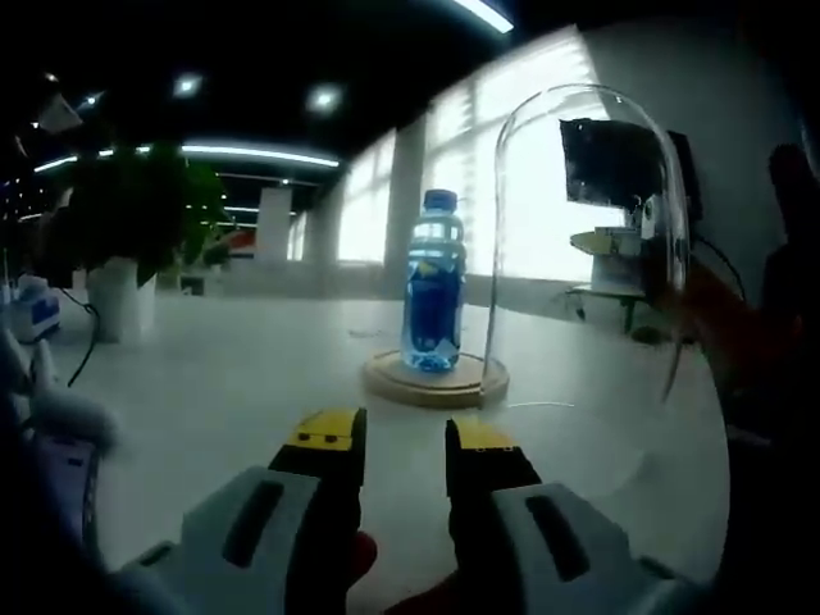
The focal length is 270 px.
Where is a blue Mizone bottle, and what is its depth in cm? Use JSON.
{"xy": [433, 294], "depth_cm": 29.6}
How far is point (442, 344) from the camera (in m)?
0.31
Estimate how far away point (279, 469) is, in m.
0.06
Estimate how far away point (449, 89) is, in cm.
225.6
